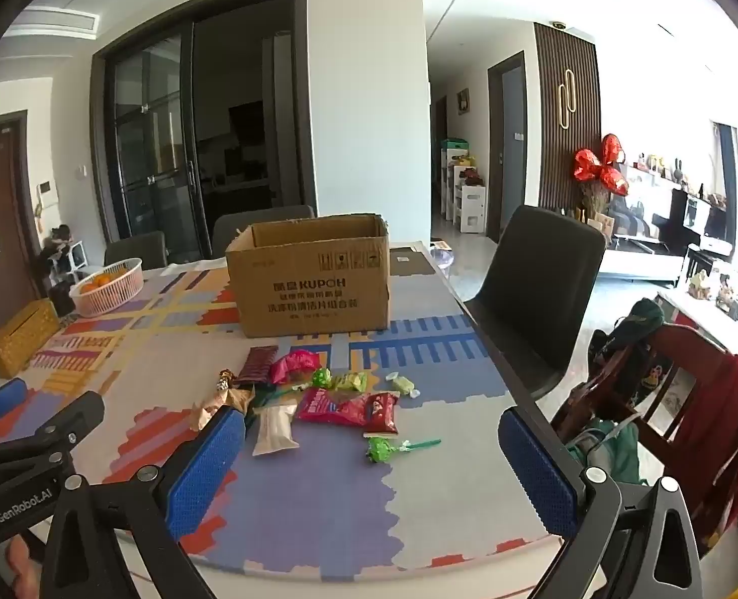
**Less than 50 cm from the camera: is that where the surface at 274,262 is? (Y/N)**
Y.

**The surface at 383,483 closer than 60 cm to the lens? (Y/N)**
Y.

**What's the camera's distance to the surface at 460,72?**
Approx. 340.5 cm.

**Who's closer to the camera, the surface at 275,275 or the surface at 577,308?**
The surface at 275,275.

**How far from the camera would you say the surface at 291,342 is?**
Approx. 46.4 cm.

